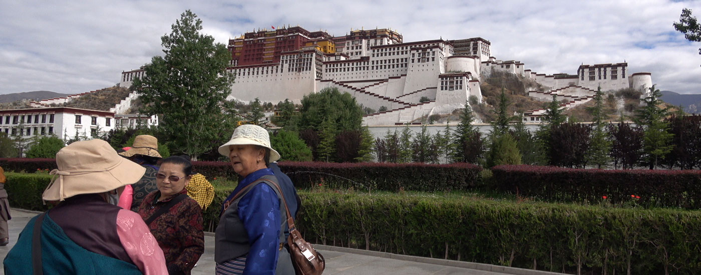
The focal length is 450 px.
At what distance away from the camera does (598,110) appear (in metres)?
38.0

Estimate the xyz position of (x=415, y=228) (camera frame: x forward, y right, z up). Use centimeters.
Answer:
(611, 89, -124)

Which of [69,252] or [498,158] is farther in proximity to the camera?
[498,158]

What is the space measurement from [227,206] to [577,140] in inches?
844

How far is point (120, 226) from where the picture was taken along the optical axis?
5.56 ft

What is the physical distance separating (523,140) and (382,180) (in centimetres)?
937

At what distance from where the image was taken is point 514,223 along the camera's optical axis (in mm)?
5414

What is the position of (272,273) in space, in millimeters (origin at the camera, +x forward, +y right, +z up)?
(2193, -383, -671)

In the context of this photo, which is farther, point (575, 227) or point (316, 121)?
point (316, 121)

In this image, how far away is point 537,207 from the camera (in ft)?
17.9

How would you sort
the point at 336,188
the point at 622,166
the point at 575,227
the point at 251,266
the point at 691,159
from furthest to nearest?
the point at 622,166, the point at 691,159, the point at 336,188, the point at 575,227, the point at 251,266

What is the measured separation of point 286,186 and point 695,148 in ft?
75.9

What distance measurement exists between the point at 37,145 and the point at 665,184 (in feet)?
101

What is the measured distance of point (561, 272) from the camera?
5.25 m

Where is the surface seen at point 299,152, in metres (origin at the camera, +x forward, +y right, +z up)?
(20.61, -2.37, -0.71)

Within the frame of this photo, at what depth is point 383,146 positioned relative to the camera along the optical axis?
2662cm

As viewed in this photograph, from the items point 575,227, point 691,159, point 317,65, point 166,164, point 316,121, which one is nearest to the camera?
point 166,164

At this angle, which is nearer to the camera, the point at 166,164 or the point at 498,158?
the point at 166,164

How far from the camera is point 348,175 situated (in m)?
13.9

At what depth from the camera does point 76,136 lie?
42.0m

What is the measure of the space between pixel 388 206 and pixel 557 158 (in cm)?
1755

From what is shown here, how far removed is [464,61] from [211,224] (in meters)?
58.4

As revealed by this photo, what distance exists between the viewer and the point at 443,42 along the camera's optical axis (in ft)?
209
